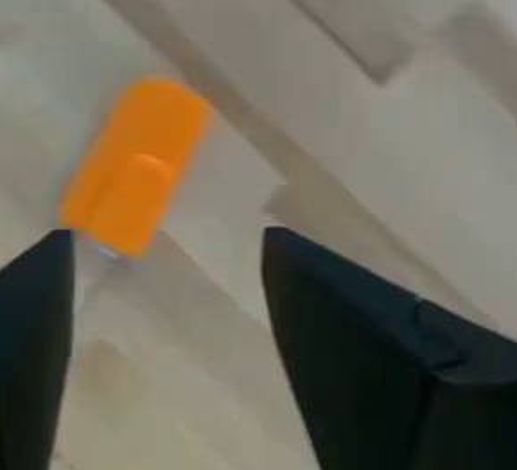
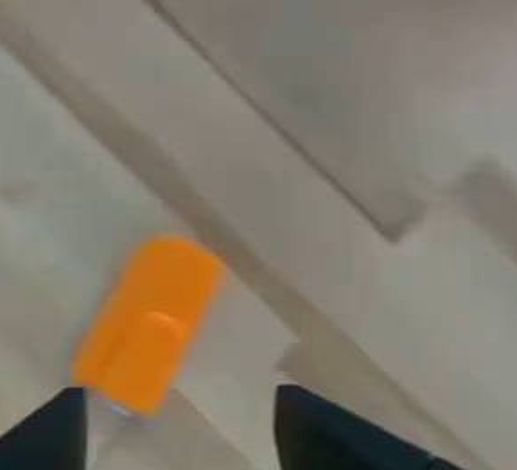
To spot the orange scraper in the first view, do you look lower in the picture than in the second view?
no

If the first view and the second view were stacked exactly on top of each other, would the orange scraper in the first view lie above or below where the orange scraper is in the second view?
above

